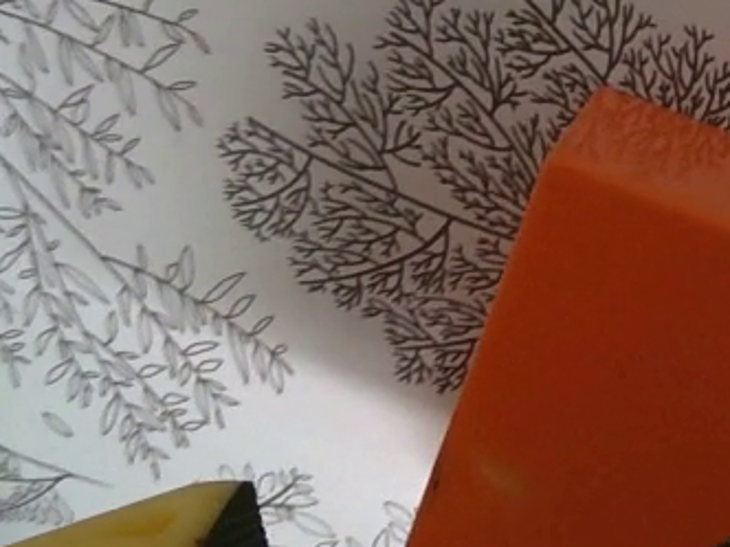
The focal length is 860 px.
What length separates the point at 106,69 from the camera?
4.74 inches

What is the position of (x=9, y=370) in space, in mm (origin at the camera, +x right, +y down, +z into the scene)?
(-58, 15, 151)

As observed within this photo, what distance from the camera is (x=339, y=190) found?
113 mm

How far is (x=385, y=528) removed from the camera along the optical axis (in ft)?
0.435

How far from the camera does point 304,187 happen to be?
0.115 metres

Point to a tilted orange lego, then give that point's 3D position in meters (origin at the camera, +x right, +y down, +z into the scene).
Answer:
(689, 326), at (0.027, 0.004, 0.069)

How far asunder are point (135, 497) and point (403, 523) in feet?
0.157

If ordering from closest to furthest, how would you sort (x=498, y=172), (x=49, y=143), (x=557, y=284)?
1. (x=557, y=284)
2. (x=498, y=172)
3. (x=49, y=143)

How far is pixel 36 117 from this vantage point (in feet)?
0.421

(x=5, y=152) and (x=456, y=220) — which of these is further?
(x=5, y=152)

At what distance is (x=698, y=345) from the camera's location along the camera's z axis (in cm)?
6.9

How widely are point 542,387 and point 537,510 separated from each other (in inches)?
0.53

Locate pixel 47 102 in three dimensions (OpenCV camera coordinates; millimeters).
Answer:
(-45, -25, 126)

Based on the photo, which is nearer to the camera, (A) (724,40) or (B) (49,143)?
(A) (724,40)

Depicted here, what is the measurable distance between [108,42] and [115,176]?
1.9 centimetres

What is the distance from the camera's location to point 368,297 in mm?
118

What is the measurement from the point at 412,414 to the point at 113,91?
61mm

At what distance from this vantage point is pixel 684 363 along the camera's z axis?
70mm
